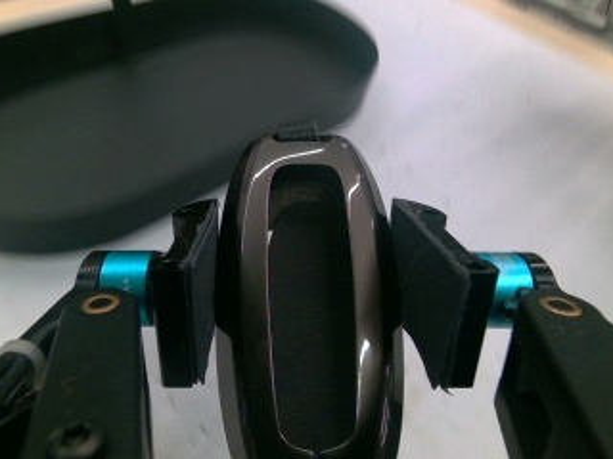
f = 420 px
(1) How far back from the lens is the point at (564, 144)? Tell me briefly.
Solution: Depth: 32.4 centimetres.
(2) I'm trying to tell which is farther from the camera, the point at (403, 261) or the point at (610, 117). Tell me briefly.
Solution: It would be the point at (610, 117).
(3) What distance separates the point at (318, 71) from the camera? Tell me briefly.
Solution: Somewhere near 31.2 centimetres.
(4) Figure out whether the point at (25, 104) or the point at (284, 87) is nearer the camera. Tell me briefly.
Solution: The closer one is the point at (25, 104).
